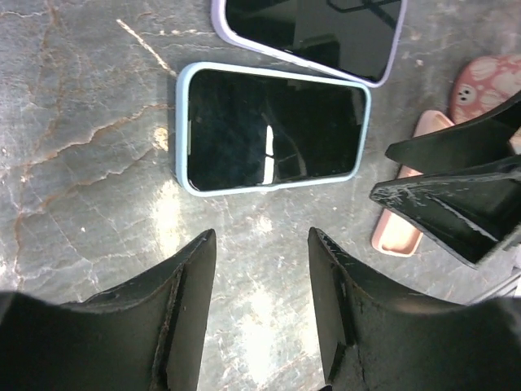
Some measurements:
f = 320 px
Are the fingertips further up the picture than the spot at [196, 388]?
Yes.
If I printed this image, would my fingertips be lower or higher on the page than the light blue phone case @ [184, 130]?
In the image, the fingertips appear lower than the light blue phone case @ [184, 130].
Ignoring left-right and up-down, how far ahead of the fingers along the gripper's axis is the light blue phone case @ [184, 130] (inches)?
Along the tool axis, the light blue phone case @ [184, 130] sits beyond the tool tip by 2.2 inches.
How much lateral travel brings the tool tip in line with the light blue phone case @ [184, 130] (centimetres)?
The left/right displacement of the light blue phone case @ [184, 130] relative to the tool tip is 4.2 centimetres to the left.
